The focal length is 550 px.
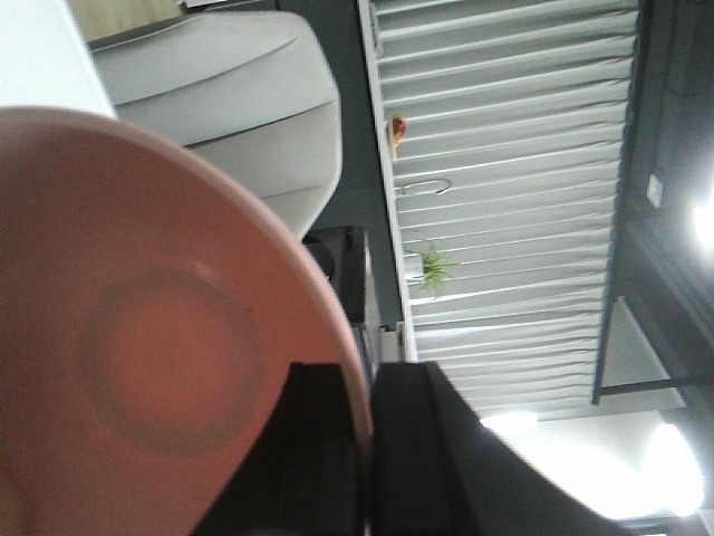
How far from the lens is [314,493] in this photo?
7.9 centimetres

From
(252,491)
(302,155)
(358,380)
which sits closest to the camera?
(252,491)

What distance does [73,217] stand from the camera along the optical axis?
0.495 ft

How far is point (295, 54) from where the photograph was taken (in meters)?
1.012

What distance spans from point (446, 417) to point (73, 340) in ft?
0.426

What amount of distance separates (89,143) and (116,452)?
0.100 metres

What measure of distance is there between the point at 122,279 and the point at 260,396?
56 millimetres

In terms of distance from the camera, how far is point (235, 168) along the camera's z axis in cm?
108.2

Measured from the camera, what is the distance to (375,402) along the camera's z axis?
104 millimetres

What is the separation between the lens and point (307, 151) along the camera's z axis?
1.122m

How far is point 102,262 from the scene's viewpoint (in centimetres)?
16.6

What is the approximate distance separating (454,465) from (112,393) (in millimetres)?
133

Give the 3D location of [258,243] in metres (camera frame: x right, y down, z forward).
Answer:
(-0.025, -0.003, 0.146)

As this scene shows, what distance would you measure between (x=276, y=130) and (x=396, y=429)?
3.414 ft

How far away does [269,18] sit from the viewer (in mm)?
938

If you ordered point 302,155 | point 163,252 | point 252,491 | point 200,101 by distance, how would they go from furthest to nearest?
point 302,155, point 200,101, point 163,252, point 252,491

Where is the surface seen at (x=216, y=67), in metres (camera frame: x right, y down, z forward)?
(-0.238, -0.326, 0.962)

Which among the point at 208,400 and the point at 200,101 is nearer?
the point at 208,400

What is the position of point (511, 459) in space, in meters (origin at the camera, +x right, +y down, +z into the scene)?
(0.024, 0.031, 0.084)

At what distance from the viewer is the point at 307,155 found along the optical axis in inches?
44.25

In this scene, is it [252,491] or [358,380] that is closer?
[252,491]

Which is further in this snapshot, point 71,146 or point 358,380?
point 71,146

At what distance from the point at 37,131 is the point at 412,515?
0.369 ft
